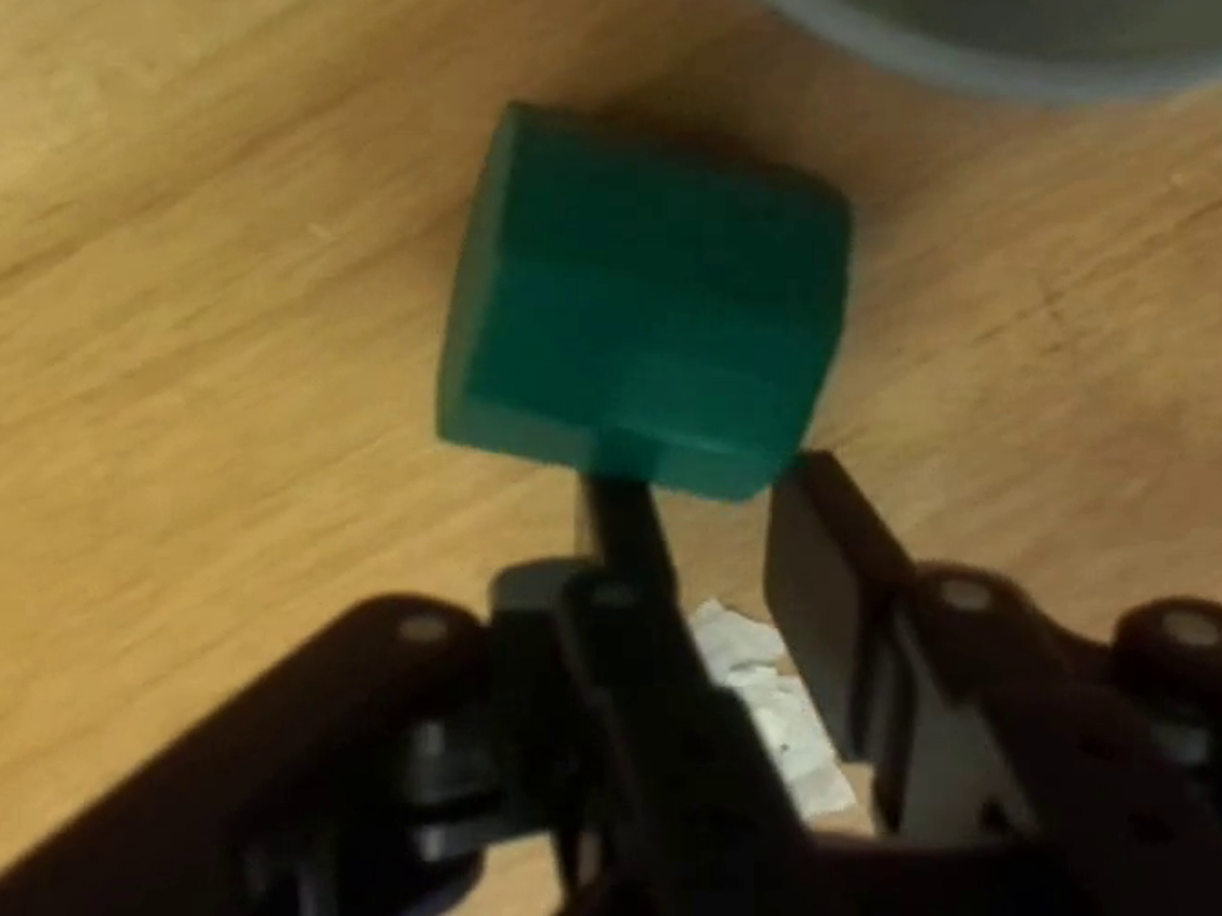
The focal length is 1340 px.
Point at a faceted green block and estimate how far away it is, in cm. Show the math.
Position in the image: (652, 277)
Edge pixels: (609, 474), (684, 149)
Span in the image = √((684 − 609)² + (474 − 149)²) = 334 px
True span ≈ 3.7 cm
Distance from the camera = focal length × true span ÷ span in the image = 1340 × 3.7 ÷ 334 = 14.8 cm
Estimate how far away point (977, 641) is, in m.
0.120
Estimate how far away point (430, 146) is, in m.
0.165
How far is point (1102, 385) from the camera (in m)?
0.179
